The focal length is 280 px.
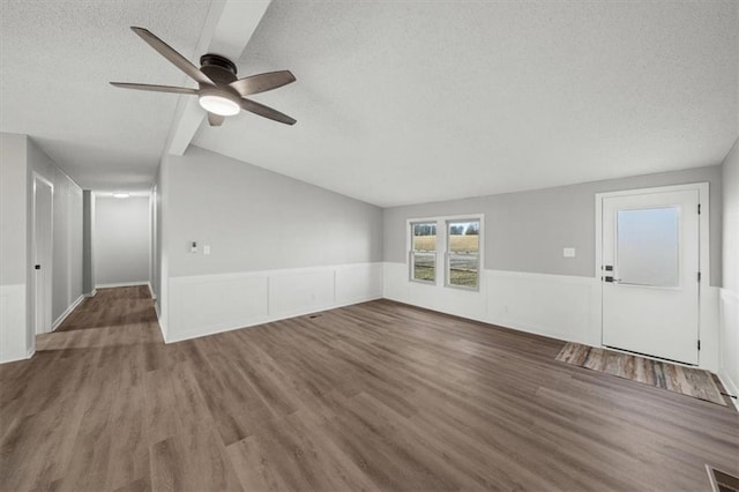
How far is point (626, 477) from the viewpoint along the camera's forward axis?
170 centimetres

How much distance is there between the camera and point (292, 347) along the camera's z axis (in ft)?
12.4

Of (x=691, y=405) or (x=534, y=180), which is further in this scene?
(x=534, y=180)

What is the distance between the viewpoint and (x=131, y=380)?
9.38 feet

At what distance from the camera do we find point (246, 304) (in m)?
4.69

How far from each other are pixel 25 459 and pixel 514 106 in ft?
14.6

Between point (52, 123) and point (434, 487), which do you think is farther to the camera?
point (52, 123)

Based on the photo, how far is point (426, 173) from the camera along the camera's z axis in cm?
441

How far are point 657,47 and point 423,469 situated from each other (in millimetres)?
3043

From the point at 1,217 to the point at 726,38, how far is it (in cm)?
660

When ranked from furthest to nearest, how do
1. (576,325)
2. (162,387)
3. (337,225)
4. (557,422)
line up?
(337,225), (576,325), (162,387), (557,422)

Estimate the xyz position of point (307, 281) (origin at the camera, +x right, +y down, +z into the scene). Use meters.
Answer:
(-1.23, 0.70, 5.55)

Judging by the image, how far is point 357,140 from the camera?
11.7ft

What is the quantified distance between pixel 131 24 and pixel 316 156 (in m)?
2.50

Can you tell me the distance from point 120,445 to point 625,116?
4740mm

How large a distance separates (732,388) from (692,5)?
3.32m

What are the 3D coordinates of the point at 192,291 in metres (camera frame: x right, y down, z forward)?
(-2.64, 0.68, 4.15)

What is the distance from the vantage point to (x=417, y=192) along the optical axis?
5391mm

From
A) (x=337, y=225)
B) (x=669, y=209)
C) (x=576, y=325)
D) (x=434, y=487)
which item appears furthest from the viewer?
(x=337, y=225)

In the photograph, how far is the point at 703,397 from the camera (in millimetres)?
2574

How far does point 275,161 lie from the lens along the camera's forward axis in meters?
4.55

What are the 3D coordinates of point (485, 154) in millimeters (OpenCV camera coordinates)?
(1453, -1149, 3480)

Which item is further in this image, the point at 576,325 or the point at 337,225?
the point at 337,225
